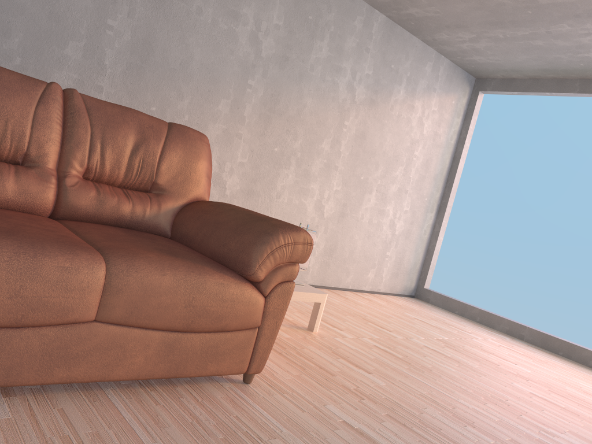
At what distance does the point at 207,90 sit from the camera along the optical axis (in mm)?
3544

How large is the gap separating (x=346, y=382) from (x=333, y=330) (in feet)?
2.94

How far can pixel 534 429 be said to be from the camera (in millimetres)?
2399

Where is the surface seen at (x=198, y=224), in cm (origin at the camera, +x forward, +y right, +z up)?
(223, -42, -1)

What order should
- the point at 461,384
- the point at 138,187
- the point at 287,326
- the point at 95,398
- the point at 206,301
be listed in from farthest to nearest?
the point at 287,326 > the point at 461,384 > the point at 138,187 > the point at 206,301 > the point at 95,398

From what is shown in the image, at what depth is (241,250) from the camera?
1.95m

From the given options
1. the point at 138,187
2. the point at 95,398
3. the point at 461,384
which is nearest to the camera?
the point at 95,398

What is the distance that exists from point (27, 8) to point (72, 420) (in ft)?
7.56

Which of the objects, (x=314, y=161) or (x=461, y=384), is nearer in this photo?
(x=461, y=384)

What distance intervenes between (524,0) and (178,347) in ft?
10.9

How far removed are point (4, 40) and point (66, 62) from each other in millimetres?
317

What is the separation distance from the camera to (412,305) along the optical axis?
5078 mm

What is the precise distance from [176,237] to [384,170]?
2.99m

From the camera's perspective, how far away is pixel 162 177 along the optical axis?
92.0 inches

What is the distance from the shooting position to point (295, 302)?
3794 millimetres

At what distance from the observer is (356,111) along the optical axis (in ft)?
14.8

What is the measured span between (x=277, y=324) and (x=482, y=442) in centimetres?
96

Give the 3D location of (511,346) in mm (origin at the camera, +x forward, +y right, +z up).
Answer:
(4330, 1819, -1047)

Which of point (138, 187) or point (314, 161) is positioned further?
point (314, 161)

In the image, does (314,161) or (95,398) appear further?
(314,161)

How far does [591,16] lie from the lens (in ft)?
11.5

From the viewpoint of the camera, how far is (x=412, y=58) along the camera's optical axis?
4.82 m

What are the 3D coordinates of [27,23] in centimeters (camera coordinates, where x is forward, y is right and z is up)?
(278, -145, 108)
